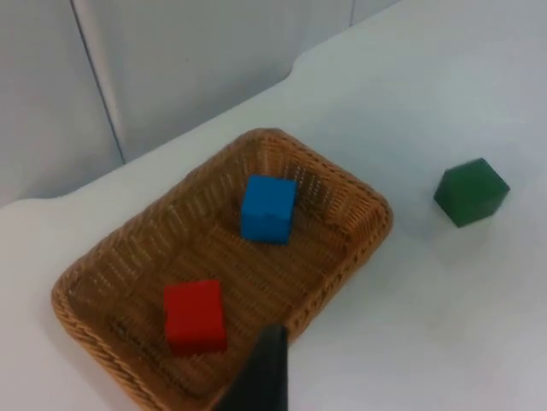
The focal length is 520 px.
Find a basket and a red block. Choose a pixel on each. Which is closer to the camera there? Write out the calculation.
Basket: pixel (107, 299), depth: about 49.9 cm
Red block: pixel (192, 304), depth: about 45.3 cm
Compare the depths: 45.3 < 49.9
Closer to the camera: red block
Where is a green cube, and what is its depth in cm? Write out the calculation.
Pixel: (472, 190)
Edge pixels: (446, 213), (493, 170)
Size in the image = sqrt((493 - 446)^2 + (213 - 170)^2) = 64 px
Actual size: about 6.7 cm
Depth = focal length * actual size / size in the image = 520 * 6.7 / 64 = 54.4 cm
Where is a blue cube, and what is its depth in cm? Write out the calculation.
Pixel: (268, 201)
Edge pixels: (263, 242), (272, 177)
Size in the image = sqrt((272 - 263)^2 + (242 - 177)^2) = 66 px
Actual size: about 6.8 cm
Depth = focal length * actual size / size in the image = 520 * 6.8 / 66 = 53.6 cm
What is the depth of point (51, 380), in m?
0.47
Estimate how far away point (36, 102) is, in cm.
52.7
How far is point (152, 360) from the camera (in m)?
0.47
